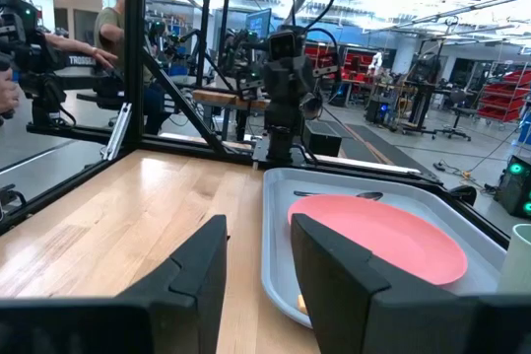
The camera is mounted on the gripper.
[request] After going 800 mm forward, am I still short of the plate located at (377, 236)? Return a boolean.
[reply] False
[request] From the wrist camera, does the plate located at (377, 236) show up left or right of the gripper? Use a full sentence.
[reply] To reach the plate located at (377, 236), the hand has to go right.
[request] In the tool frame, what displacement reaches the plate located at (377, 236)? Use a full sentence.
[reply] In the end effector's own frame, reaching the plate located at (377, 236) takes a move of 211 mm to the right, 202 mm down and 334 mm forward.
